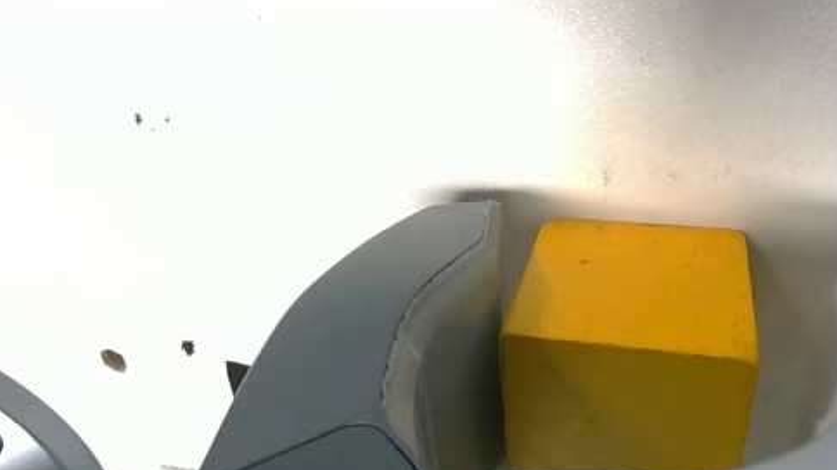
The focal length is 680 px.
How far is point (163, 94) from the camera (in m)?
0.148
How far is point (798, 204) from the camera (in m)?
0.126
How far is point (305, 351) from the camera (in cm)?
8.6
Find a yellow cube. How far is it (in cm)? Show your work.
Pixel: (633, 351)
Endpoints: (500, 346), (758, 350)
Apparent size = √((758 - 500)² + (350 - 346)²) = 258 px
Actual size ≈ 4.0 cm
Depth = focal length × actual size / apparent size = 680 × 4.0 / 258 = 10.5 cm
